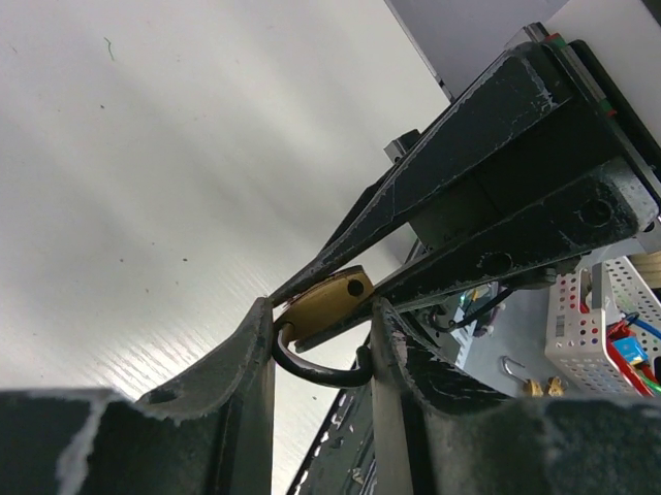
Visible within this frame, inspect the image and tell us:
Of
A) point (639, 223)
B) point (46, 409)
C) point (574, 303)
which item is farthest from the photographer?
point (574, 303)

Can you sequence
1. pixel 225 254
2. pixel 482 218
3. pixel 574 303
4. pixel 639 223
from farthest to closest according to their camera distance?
pixel 574 303 > pixel 225 254 > pixel 482 218 > pixel 639 223

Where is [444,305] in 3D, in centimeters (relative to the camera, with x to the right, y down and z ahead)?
(12.0, 6.2, 47.1)

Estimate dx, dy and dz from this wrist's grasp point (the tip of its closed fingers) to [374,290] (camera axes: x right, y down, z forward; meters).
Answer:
(0.017, -0.004, 0.009)

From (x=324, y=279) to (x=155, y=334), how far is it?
180 millimetres

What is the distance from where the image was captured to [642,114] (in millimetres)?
128

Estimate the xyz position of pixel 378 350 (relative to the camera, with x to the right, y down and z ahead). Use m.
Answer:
(0.011, 0.025, 0.107)

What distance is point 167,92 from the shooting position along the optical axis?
332 millimetres

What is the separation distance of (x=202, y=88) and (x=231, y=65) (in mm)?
41

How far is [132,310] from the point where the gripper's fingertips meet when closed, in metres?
0.182

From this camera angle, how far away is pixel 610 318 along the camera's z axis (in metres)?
0.662

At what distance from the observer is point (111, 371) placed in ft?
0.868

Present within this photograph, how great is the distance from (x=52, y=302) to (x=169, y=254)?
0.251 ft

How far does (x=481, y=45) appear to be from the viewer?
25.07 inches

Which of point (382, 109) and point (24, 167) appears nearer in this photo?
point (24, 167)

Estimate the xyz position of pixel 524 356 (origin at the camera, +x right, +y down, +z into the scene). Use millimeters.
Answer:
(255, 144, 585)

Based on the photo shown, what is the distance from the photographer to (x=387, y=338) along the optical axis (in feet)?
0.354

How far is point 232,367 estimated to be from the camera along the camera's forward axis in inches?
3.36

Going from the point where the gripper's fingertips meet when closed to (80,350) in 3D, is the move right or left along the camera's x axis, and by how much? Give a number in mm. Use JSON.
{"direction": "left", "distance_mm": 144}

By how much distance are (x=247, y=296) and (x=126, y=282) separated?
0.088 metres

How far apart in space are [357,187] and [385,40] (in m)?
0.222

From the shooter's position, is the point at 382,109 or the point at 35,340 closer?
the point at 35,340

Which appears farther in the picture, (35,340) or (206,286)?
(206,286)

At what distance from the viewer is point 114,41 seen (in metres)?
0.313

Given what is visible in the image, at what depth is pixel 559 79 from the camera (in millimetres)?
123

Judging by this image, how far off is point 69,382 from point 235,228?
15.1cm

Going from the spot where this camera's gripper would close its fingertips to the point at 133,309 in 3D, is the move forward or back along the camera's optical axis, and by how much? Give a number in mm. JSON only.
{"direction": "forward", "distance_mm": 132}
